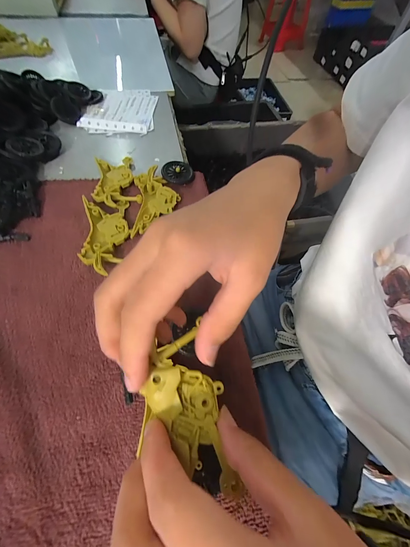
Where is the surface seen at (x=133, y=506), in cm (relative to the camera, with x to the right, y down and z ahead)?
(-2.9, 9.3, 9.3)

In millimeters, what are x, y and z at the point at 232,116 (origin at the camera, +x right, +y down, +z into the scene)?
(121, -698, 1033)

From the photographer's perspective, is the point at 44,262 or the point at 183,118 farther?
the point at 183,118

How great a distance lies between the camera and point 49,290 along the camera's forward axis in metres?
0.210

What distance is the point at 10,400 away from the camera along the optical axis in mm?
161

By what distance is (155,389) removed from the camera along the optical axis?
0.129 meters

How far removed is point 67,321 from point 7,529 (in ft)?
0.403

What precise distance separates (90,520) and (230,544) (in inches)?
4.65

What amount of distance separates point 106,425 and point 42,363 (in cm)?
7.0

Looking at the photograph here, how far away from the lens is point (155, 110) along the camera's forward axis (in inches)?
15.15

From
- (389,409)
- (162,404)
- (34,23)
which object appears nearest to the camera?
(162,404)

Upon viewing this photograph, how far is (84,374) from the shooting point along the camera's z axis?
0.580ft

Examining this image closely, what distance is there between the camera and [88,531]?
135 millimetres

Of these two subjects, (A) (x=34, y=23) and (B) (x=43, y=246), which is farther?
(A) (x=34, y=23)

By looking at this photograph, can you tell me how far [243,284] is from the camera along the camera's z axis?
12.4 centimetres

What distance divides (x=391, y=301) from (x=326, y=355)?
3.91 inches

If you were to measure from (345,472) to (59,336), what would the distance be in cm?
35.1

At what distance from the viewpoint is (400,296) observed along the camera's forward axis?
6.66 inches

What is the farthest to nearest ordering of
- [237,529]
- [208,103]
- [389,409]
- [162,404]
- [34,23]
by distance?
1. [208,103]
2. [34,23]
3. [389,409]
4. [162,404]
5. [237,529]

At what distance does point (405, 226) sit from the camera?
0.169 metres

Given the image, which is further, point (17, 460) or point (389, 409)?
point (389, 409)

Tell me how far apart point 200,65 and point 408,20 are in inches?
68.62

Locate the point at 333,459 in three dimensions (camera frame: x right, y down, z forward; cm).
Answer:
(15.9, 23.1, 28.8)
